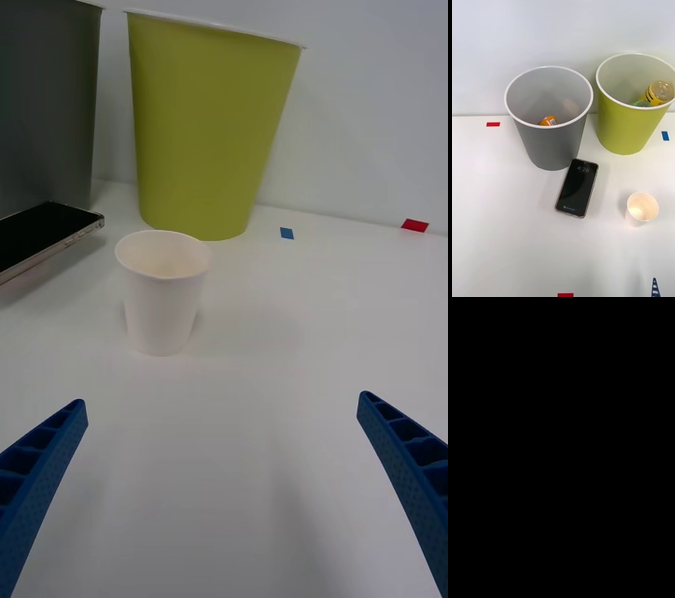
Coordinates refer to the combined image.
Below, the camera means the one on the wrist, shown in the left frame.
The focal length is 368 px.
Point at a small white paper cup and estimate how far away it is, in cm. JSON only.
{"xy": [160, 289], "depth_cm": 25.1}
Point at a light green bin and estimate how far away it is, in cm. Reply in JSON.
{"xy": [209, 131], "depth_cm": 39.3}
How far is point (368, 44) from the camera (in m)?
0.489
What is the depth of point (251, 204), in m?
0.501
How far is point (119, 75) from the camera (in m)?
0.524
